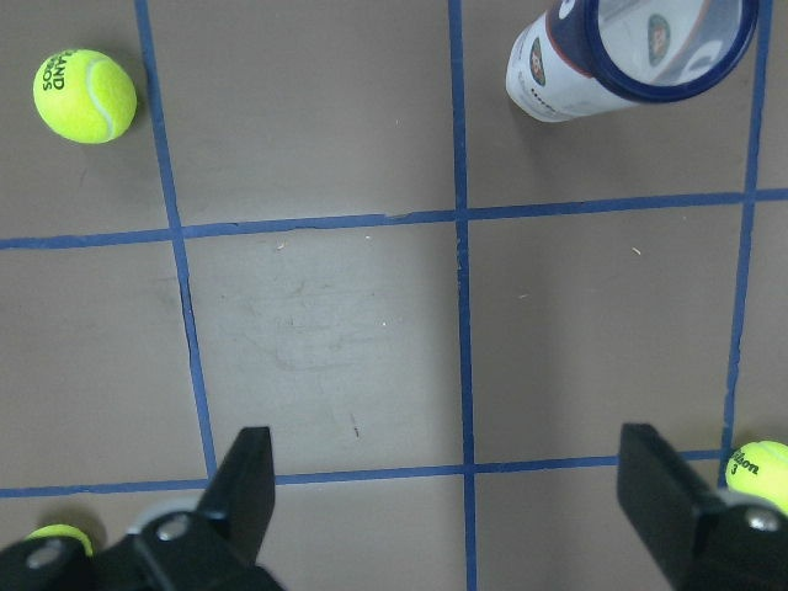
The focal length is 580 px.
Question: How far is the yellow-green ball at pixel x=83, y=92 beyond where the jaws currently end, along the gripper axis in mm?
Answer: 267 mm.

Question: Exercise: find the lateral displacement from the fingertips to the yellow-green ball at pixel x=83, y=92. Answer in mm.
Answer: 241 mm to the left.

Question: How much should the hand move up or down, in its own frame, to line up with the yellow-green ball at pixel x=83, y=92 in mm?
Answer: 125 mm up.

